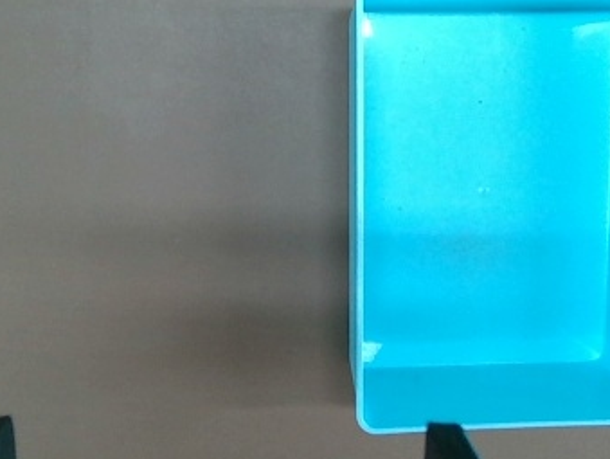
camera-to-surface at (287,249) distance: 582 mm
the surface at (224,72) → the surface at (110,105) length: 95 mm
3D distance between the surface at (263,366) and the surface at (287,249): 103 mm
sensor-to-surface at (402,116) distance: 570 mm
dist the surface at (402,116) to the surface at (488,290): 166 mm
